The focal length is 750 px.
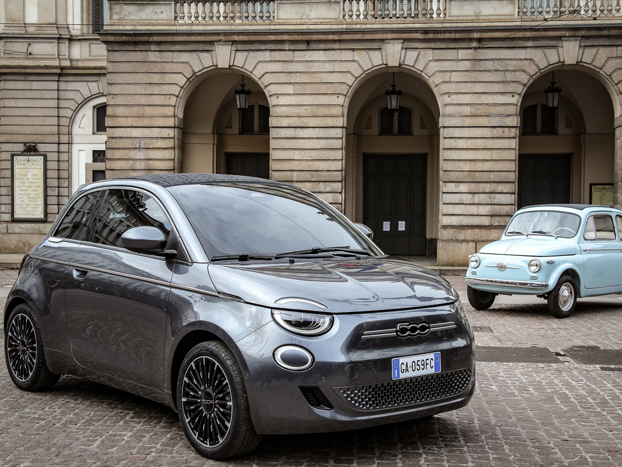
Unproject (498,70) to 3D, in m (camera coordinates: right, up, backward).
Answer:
(5.26, 4.58, -21.09)

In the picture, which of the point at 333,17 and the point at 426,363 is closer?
the point at 426,363

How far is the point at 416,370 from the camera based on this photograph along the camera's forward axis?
163 inches

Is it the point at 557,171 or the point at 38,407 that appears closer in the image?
the point at 38,407

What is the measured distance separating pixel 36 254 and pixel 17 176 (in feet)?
73.6

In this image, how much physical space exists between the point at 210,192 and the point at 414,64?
56.2ft

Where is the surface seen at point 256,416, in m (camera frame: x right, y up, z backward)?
(-0.29, -0.96, -3.95)

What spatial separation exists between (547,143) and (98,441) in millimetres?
22355

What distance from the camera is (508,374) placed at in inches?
273

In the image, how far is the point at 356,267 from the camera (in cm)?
464

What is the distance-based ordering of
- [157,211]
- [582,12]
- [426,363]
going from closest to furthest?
1. [426,363]
2. [157,211]
3. [582,12]

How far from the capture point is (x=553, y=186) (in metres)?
24.8

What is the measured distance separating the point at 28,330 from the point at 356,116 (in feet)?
64.8

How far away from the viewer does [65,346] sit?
5.46m

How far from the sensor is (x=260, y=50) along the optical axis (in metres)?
21.7

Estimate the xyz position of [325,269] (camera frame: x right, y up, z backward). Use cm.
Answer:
(9, -21, -454)

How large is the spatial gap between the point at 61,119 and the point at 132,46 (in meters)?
6.49

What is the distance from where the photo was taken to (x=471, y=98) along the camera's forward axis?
21172 millimetres

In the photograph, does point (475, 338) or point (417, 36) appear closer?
point (475, 338)

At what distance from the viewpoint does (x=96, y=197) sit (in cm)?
578

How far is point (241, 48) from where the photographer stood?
2169cm

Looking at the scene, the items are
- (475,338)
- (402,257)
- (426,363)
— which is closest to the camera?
(426,363)

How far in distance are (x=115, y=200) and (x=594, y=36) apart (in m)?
18.5
